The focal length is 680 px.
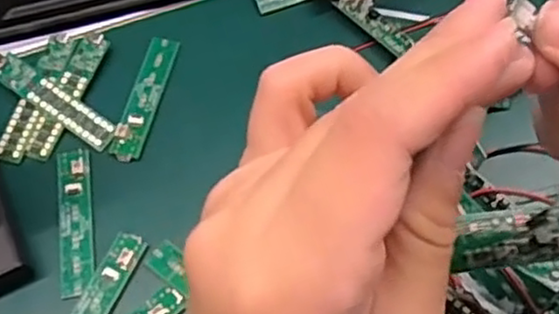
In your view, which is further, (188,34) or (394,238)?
(188,34)

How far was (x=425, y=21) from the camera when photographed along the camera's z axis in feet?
1.42

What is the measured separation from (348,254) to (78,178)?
292 millimetres

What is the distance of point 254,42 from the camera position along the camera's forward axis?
1.432 ft

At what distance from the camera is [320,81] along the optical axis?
17.1 centimetres

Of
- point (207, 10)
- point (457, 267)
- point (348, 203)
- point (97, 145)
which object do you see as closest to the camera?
point (348, 203)

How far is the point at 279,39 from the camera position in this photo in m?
0.44

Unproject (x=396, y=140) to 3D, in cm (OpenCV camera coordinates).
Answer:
(2.3, -0.3, 13.3)

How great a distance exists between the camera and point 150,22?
437 mm

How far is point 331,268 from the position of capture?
13.0 cm

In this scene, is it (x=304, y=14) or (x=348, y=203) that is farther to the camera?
(x=304, y=14)

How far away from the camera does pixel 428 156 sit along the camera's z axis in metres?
0.14

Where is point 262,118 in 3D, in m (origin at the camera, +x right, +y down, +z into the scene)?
(-0.004, -0.010, 0.173)

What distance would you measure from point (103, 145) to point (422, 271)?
0.29m

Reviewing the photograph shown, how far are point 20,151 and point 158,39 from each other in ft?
0.35

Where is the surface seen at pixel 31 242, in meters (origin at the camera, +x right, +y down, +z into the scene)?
(-0.136, 0.047, 0.384)

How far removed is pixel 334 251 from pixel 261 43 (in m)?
0.32

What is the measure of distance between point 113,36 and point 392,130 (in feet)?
1.09

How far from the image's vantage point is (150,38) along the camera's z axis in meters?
0.43

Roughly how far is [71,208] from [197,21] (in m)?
0.14

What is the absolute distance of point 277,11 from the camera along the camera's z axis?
443mm

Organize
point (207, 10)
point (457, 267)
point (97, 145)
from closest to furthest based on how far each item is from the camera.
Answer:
point (457, 267) < point (97, 145) < point (207, 10)
